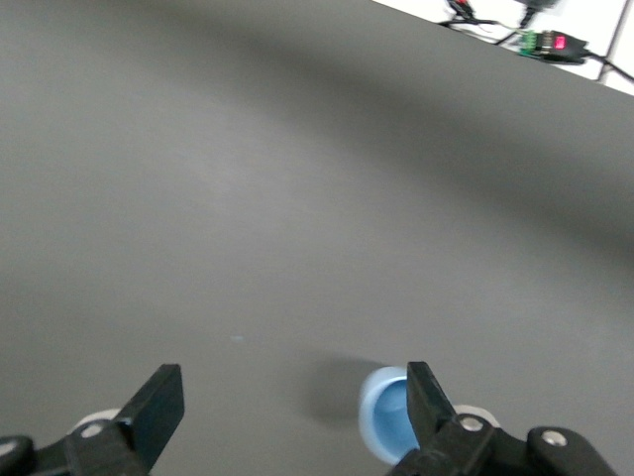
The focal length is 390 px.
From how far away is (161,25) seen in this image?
1.675ft

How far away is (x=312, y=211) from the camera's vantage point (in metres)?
0.478

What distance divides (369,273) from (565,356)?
249 mm

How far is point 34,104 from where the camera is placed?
1.652ft

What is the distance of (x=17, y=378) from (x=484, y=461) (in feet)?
1.860

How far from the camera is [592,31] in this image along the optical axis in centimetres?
53.8

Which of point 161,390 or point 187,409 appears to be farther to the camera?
point 187,409

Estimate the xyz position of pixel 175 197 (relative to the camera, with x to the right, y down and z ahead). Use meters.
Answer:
(-0.183, -0.056, 0.485)

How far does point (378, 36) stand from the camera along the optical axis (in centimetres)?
49.9

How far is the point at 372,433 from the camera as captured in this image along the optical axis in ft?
1.163

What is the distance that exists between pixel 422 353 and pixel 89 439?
0.406 metres

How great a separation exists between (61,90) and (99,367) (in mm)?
363

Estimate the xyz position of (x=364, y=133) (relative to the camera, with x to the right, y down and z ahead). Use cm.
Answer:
(5.6, -13.8, 48.7)

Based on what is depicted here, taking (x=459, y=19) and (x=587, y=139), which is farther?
(x=459, y=19)

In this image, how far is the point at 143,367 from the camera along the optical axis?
1.521 ft

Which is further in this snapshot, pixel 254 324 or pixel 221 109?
pixel 221 109

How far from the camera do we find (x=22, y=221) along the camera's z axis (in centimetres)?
48.7

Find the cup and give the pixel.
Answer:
(381, 421)
